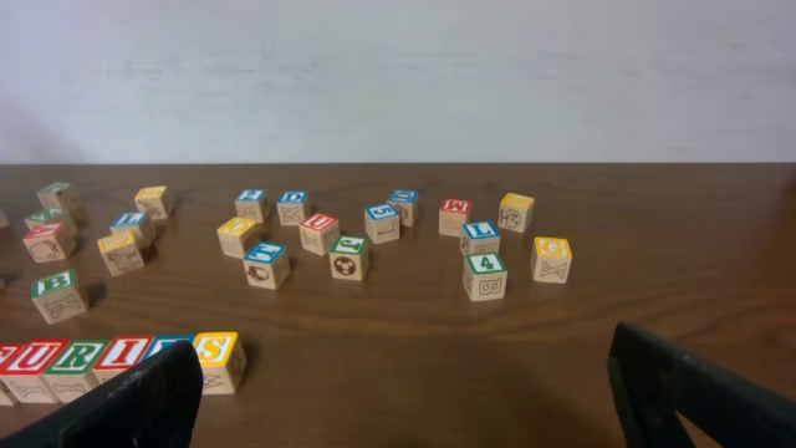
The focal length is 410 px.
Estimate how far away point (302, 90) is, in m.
0.577
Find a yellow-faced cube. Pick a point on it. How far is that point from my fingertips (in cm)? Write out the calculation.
Where the fingertips would meet: at (393, 370), depth ≈ 9.5 cm
Yellow-faced cube: at (120, 253), depth ≈ 39.1 cm
Forward = object depth - fingertip depth = 39.1 - 9.5 = 29.6 cm
Right of the fingertips ≈ -26.8 cm
Down from the fingertips ≈ -0.5 cm
Straight-line distance = √(forward² + right² + down²) = √(29.6² + (-26.8)² + (-0.5)²) = 39.9 cm
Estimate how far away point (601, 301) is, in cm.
35.1
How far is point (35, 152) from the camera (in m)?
0.650
